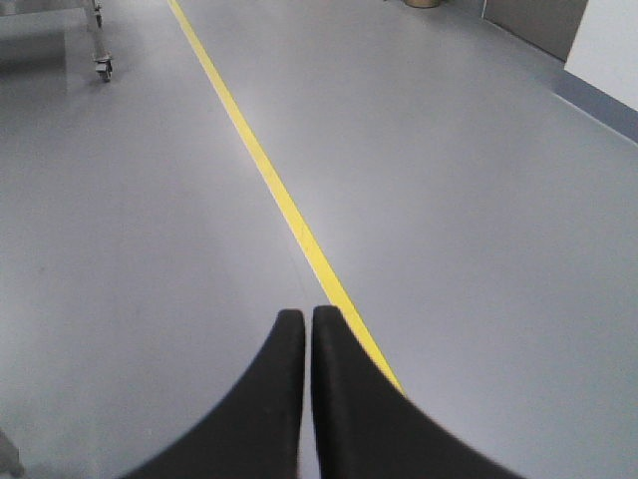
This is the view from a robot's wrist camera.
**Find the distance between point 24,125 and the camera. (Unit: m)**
2.05

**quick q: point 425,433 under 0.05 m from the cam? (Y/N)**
N

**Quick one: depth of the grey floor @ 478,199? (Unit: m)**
1.68

